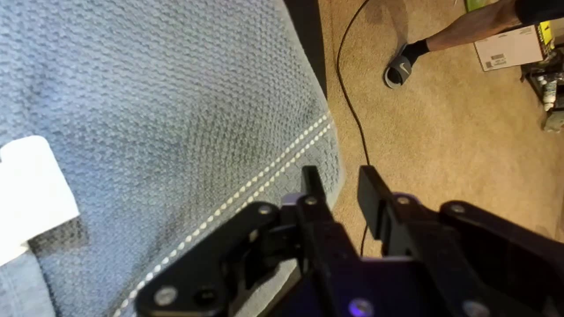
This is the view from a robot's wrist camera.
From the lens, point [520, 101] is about 250 cm away.
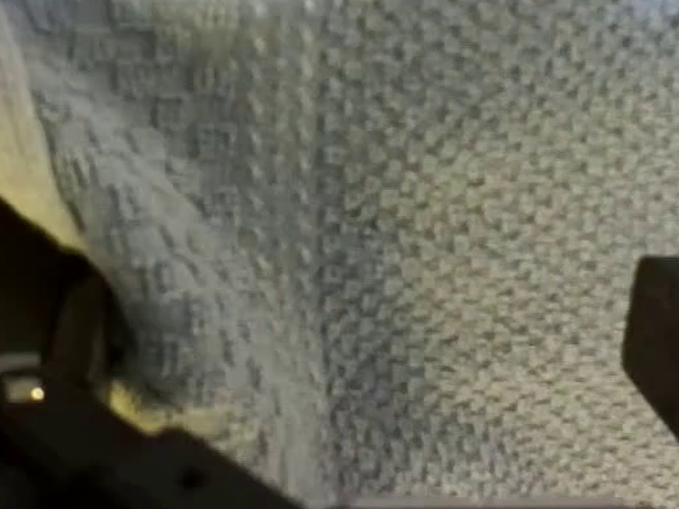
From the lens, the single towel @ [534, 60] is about 18 cm away.
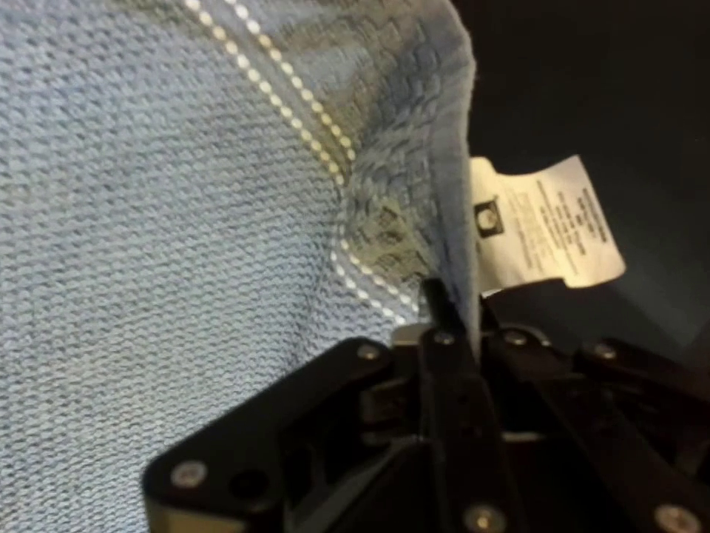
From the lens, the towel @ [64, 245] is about 17 cm away.
